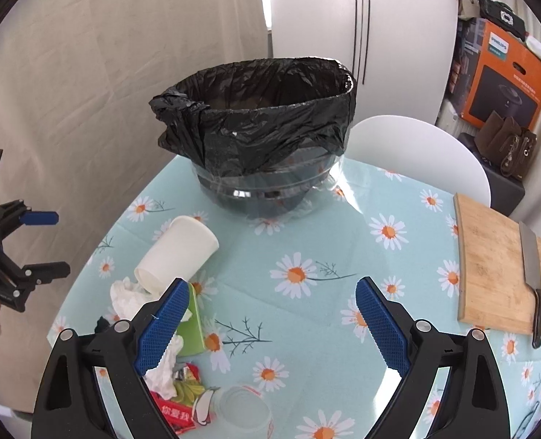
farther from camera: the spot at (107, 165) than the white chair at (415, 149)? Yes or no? yes
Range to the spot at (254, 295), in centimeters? 26 centimeters
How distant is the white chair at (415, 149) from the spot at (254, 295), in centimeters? 45 centimeters
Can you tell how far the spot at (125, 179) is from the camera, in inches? 22 inches
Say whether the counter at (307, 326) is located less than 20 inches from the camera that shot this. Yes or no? yes
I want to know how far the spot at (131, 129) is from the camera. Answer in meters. 0.51 meters
